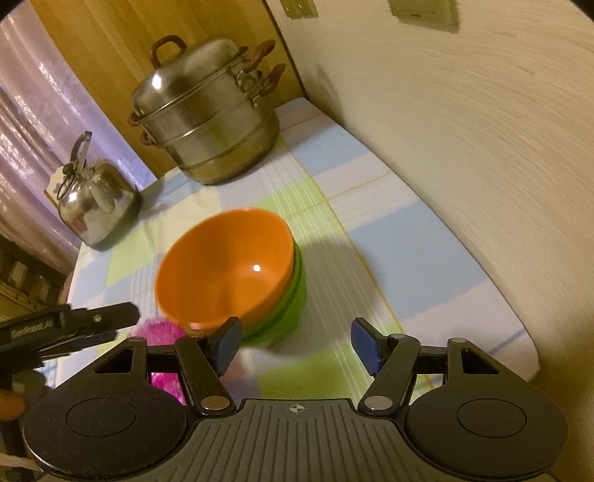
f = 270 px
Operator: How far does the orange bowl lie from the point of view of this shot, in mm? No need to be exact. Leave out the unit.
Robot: 336
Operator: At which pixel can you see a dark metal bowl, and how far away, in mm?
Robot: no dark metal bowl visible
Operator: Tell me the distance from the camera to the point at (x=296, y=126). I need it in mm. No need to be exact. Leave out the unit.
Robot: 609
